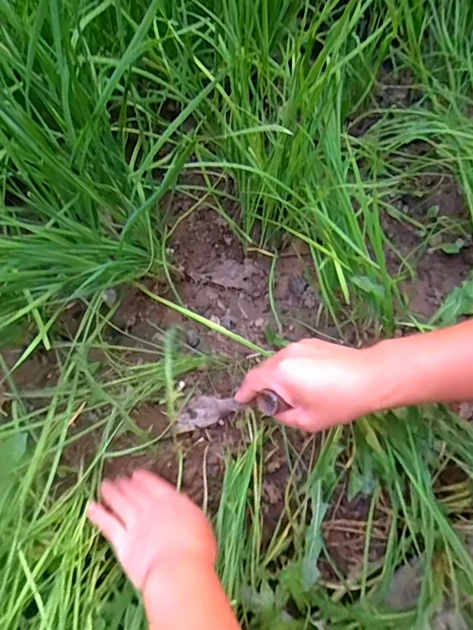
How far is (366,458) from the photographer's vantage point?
440 mm

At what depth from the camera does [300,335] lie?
578mm

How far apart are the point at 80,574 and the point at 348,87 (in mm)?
633

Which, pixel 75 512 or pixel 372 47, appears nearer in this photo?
pixel 75 512

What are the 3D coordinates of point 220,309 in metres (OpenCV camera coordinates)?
(-0.021, -0.007, 0.591)

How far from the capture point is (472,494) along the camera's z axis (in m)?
0.465

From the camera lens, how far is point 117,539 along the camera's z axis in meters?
0.422

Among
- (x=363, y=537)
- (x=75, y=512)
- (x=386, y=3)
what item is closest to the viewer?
(x=75, y=512)

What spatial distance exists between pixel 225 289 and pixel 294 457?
22.8cm

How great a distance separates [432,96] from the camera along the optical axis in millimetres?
544

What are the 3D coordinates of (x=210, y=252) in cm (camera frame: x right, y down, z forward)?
(-3.5, -8.4, 59.9)

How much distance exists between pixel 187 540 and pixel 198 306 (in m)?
0.296

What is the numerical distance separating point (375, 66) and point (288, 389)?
0.457 meters

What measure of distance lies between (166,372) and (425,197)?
1.404ft

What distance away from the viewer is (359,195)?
46.0cm

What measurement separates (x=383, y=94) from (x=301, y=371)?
1.632 feet

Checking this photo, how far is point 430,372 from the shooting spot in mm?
344

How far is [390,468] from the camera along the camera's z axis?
403mm

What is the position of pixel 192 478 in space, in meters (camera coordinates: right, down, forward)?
(-0.053, 0.194, 0.530)

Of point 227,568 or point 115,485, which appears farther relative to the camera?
point 115,485

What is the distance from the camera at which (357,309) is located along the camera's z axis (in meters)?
0.563

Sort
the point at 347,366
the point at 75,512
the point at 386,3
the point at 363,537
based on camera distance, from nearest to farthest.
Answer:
the point at 347,366, the point at 75,512, the point at 363,537, the point at 386,3

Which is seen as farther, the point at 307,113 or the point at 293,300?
the point at 293,300
